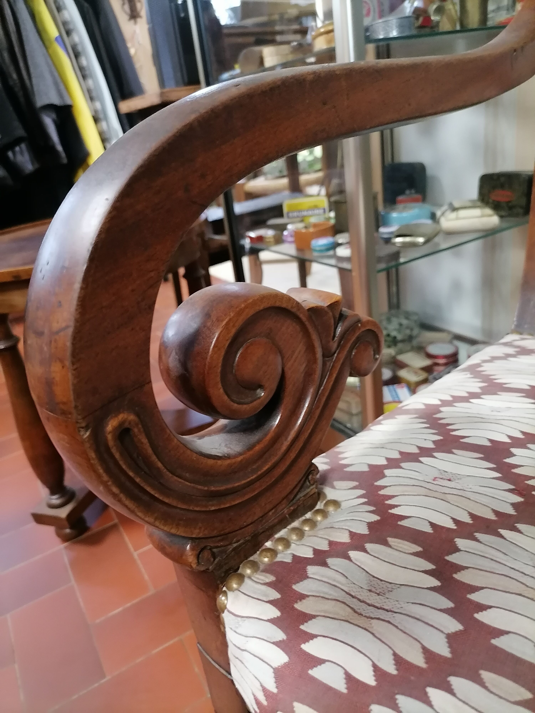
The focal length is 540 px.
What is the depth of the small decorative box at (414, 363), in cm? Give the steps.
Endpoints: (395, 357), (432, 364)
True span: about 10.8 cm
Span in the image = sqrt((432 - 395)^2 + (364 - 357)^2) = 38 px
Depth = focal length * true span / span in the image = 540 * 10.8 / 38 = 153.5 cm
